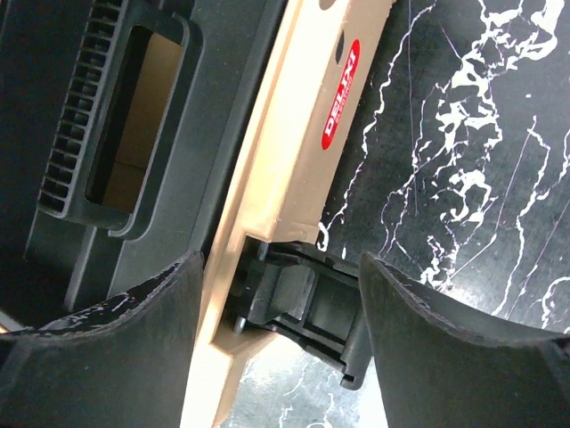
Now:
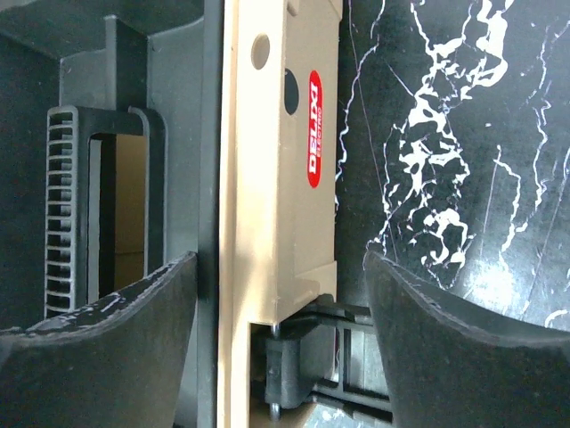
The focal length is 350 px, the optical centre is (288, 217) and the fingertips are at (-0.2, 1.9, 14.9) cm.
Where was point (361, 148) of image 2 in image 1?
[399, 102]
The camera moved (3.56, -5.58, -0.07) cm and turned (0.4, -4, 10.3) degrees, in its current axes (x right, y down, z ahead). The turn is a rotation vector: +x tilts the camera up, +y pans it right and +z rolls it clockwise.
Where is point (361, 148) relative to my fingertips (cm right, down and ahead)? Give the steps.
Same point in image 1: (399, 102)
Lens distortion: small
Without the rotation = (399, 102) rotated by (-0.4, 4, -10.3) degrees = (403, 82)
Parallax in y = 82 - 148 = -66 px
Pixels from centre = 82 - 217 = -135 px
Depth = (focal length * move down - pixels from centre * move ahead) / parallax = (350 * (-5.58) - (-135) * (-0.07)) / (-66) = (-1953 - 9.45) / (-66) = -1962.45 / (-66) = 29.7 cm
Right of the camera = (x - centre x) * depth / focal length = (361 - 288) * 29.7 / 350 = 6.2 cm
Down from the camera = (y - centre y) * depth / focal length = (148 - 217) * 29.7 / 350 = -5.9 cm
Offset = (right, down, depth) - fingertips = (6.2, -5.9, 29.7) - (-0.2, 1.9, 14.9) = (6.4, -7.8, 14.8) cm
Is that point where the fingertips would close? no
